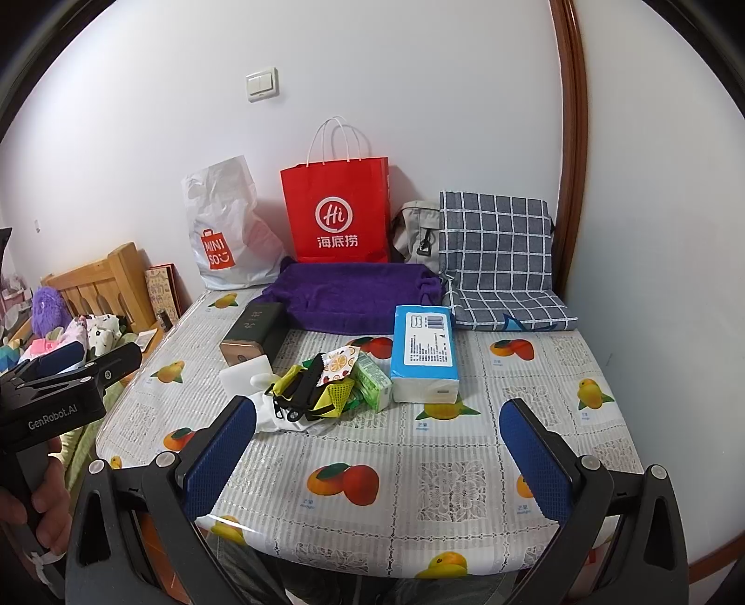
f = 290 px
1. From the image, estimate how long the green packet really is.
~0.072 m
2. Along the viewing direction, how far away is the green packet?
~0.353 m
